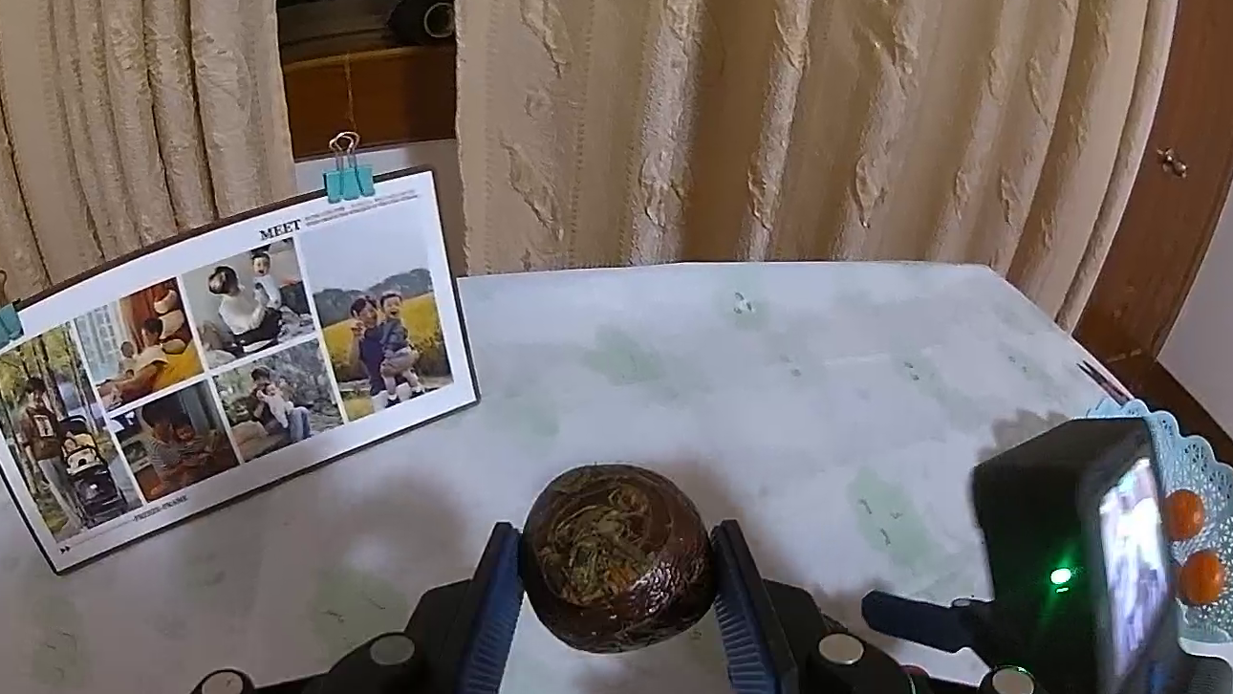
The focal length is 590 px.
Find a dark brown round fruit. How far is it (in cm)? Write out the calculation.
Position in the image: (614, 543)
Opposite edges: (522, 572), (707, 540)
Size in the image = √((707 − 522)² + (572 − 540)²) = 188 px
Actual size ≈ 3.7 cm
Distance from the camera = focal length × actual size / size in the image = 590 × 3.7 / 188 = 11.6 cm
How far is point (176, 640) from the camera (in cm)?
20.1
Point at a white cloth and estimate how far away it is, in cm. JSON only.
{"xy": [821, 405], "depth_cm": 37.4}
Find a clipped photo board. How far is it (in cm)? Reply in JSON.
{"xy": [252, 349], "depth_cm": 25.9}
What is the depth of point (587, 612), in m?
0.104
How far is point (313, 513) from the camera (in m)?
0.275
